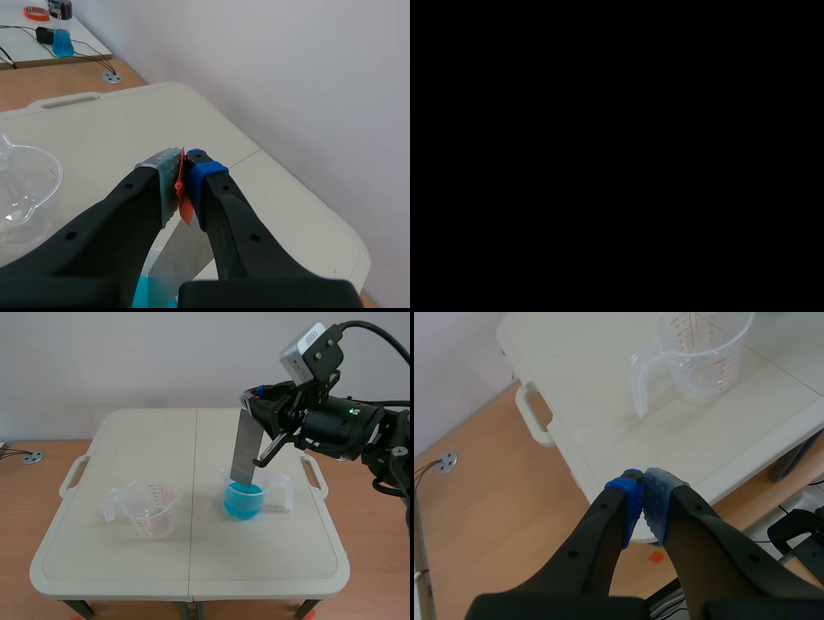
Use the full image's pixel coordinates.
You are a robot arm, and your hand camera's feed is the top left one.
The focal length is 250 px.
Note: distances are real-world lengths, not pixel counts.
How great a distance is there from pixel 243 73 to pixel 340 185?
363 mm

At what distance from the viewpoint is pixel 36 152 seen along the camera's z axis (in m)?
0.268

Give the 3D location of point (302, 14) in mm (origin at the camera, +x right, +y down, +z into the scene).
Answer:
(193, -286, 512)

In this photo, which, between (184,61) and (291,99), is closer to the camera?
(291,99)

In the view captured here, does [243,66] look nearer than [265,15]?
No

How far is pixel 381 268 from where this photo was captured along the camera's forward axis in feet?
1.901

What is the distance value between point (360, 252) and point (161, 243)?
329 millimetres

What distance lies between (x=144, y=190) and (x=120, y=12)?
1.032 meters

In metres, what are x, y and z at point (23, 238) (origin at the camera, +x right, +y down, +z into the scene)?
(-0.198, 0.091, 0.262)

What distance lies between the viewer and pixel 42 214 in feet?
0.819

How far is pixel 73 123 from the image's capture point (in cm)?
41.7

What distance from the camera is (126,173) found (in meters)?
0.384

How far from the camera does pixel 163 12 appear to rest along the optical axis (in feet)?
2.548

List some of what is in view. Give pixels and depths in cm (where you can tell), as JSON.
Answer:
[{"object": "plate", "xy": [182, 256]}, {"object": "small blue bottle", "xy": [63, 38], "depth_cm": 87.2}]

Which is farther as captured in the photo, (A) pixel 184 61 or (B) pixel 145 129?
(A) pixel 184 61

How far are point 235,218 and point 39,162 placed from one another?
28.0 cm

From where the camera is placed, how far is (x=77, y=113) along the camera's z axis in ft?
1.428

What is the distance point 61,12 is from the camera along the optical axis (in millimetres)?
797
